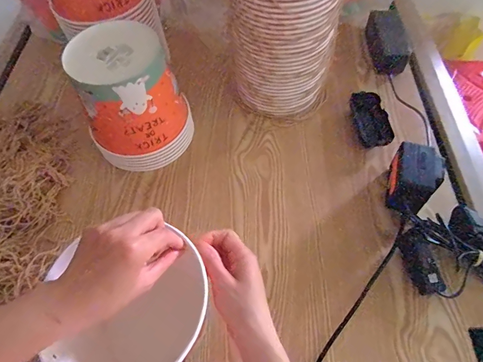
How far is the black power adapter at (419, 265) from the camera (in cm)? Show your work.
Edges: (407, 230), (432, 294)
Physical size ≈ 9.0 cm
Size in the image = √((432 - 407)² + (294 - 230)²) = 69 px
Focal length ≈ 340 px
Distance = focal length · physical size / size in the image = 340 · 9.0 / 69 = 44.3 cm
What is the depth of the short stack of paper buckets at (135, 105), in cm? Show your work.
Edges: (101, 23), (161, 168)
Physical size ≈ 23.8 cm
Size in the image = √((161 - 101)² + (168 - 23)²) = 157 px
Distance = focal length · physical size / size in the image = 340 · 23.8 / 157 = 51.5 cm
